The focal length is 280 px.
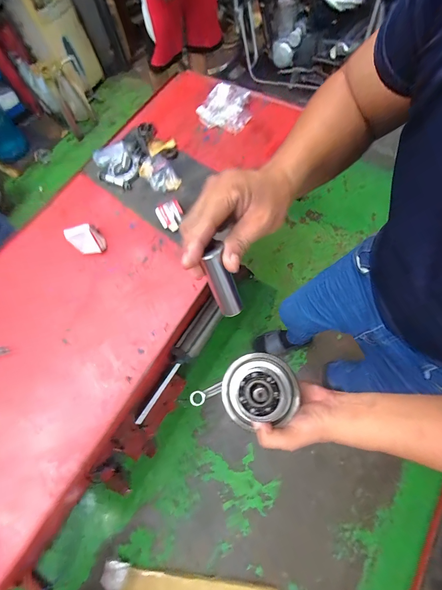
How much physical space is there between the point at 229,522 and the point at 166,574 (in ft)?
0.899

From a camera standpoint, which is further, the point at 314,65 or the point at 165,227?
the point at 314,65

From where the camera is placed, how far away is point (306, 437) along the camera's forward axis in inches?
13.02

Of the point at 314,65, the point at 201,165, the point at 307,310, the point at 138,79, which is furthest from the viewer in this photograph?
the point at 138,79

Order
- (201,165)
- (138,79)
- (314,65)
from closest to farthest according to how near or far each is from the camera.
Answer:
(201,165) → (314,65) → (138,79)

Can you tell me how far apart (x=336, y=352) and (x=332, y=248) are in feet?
1.779

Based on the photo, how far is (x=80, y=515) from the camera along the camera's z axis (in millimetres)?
1069

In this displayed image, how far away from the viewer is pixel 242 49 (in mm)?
1946

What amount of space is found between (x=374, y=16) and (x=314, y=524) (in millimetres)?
2244

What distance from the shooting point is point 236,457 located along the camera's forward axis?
1.150 meters

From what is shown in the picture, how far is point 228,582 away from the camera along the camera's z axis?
0.987m

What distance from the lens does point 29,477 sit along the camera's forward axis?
0.572 m

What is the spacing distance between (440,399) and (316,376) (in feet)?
3.036

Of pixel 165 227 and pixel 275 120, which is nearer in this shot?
pixel 165 227

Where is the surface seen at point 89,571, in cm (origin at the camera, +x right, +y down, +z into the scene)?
(-47.8, 100.7, 100.5)

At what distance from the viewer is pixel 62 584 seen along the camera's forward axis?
3.223 feet

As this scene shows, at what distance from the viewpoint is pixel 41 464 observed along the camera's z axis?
0.580 meters

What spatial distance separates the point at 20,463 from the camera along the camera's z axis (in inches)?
23.25

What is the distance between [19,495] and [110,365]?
0.975 feet

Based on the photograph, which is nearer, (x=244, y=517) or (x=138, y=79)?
(x=244, y=517)

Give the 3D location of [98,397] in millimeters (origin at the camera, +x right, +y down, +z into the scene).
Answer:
(-288, 242, 649)

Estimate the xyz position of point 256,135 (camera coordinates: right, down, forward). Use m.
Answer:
(0.114, -0.516, 0.893)

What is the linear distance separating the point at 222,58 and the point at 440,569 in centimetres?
275.5
